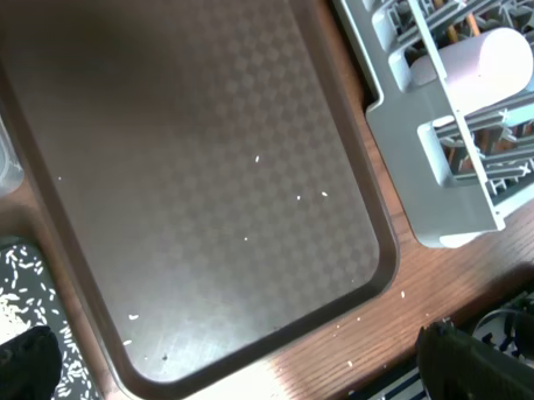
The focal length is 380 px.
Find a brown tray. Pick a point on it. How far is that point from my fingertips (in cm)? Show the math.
Where the fingertips would meet: pixel (232, 344), depth: about 9.5 cm
Brown tray: pixel (171, 103), depth: about 34.7 cm
Ahead = object depth - fingertip depth = 34.7 - 9.5 = 25.2 cm
Right of the fingertips: about -5.8 cm
Down from the fingertips: about -13.2 cm
Total distance = sqrt(ahead^2 + right^2 + down^2) = sqrt(25.2^2 + (-5.8)^2 + (-13.2)^2) = 29.0 cm
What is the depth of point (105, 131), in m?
0.331
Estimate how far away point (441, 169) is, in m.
0.355
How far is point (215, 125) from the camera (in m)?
0.357
